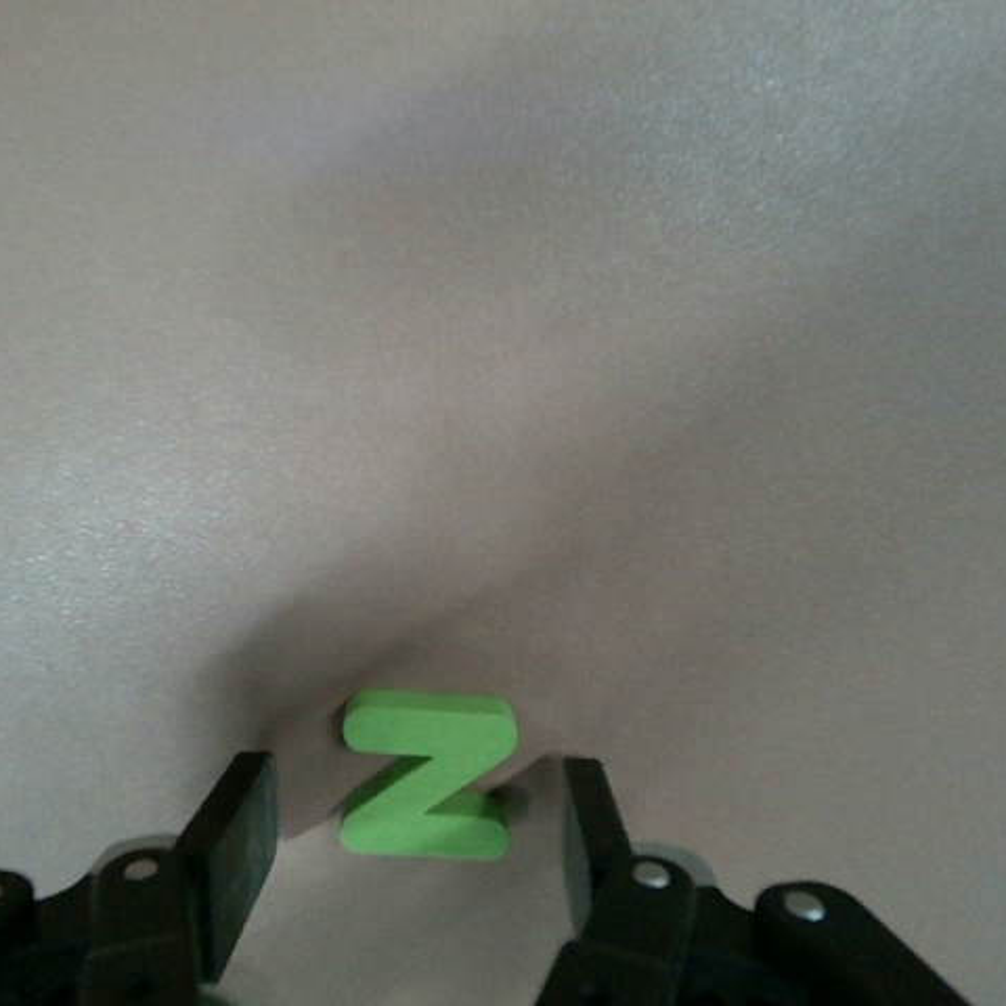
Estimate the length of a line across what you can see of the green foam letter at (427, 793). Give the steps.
Real size ≈ 3.1 cm
Endpoints: (424, 856), (432, 695)
Size in pixels = √((432 - 424)² + (856 - 695)²) = 161 px
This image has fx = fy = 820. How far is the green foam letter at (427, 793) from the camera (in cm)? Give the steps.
Distance = focal length · real size / size in pixels = 820 · 3.1 / 161 = 15.8 cm
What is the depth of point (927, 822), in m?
0.163
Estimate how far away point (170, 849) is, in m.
0.125
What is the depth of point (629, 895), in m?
0.111
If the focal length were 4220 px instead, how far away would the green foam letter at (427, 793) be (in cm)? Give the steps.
Distance = focal length · real size / size in pixels = 4220 · 3.1 / 161 = 81.3 cm
